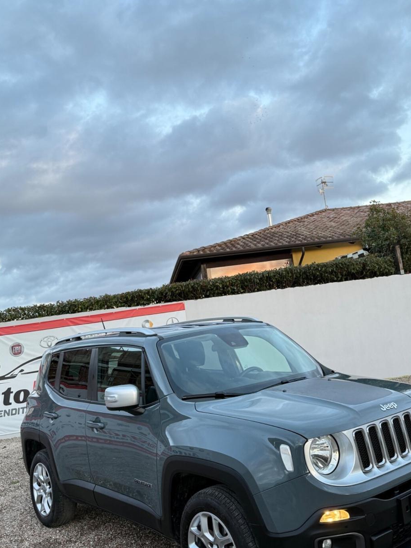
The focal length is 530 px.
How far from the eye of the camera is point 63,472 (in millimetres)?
4650

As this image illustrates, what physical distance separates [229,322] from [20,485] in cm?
402

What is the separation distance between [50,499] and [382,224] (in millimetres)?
14965

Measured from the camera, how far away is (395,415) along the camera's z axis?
121 inches

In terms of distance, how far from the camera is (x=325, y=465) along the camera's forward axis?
277 cm

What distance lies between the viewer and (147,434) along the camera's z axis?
141 inches

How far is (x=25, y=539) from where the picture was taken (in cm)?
491

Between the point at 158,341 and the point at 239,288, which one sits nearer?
the point at 158,341

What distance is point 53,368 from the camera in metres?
5.19

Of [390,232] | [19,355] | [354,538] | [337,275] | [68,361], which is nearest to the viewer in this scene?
[354,538]

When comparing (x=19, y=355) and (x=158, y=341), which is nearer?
(x=158, y=341)

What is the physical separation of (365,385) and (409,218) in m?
15.7

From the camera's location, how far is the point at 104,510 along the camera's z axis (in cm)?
411

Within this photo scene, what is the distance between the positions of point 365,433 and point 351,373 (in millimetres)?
9675

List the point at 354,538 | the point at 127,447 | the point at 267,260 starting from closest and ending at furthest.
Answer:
the point at 354,538 < the point at 127,447 < the point at 267,260

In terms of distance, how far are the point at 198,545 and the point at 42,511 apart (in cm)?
253

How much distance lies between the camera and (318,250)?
21861 mm

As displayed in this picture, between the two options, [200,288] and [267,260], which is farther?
[267,260]

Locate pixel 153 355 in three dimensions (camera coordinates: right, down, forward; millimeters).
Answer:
(-369, 586, 3867)

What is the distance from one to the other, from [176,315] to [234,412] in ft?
27.7

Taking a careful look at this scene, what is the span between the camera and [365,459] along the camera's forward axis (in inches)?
112

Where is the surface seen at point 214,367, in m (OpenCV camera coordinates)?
(0.07, 0.69, 3.92)

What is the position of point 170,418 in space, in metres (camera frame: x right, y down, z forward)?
(-0.22, 0.93, 3.44)
